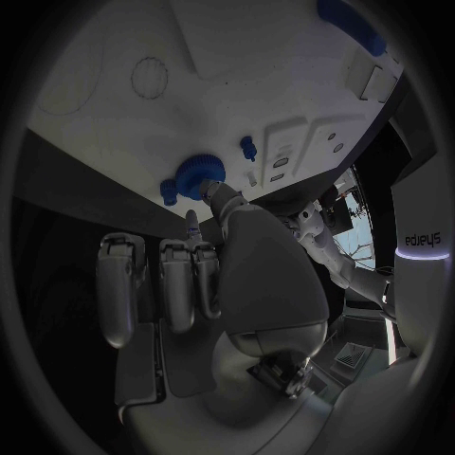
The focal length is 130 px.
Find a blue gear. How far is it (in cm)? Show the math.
Position in the image: (190, 175)
Endpoints: (178, 191), (219, 159)
Apparent size = √((219 − 178)² + (191 − 159)²) = 52 px
Real size ≈ 5.4 cm
Depth = focal length × real size / apparent size = 130 × 5.4 / 52 = 13.5 cm
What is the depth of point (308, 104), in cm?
8.9
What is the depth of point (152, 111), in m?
0.067
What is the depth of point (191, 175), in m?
0.126
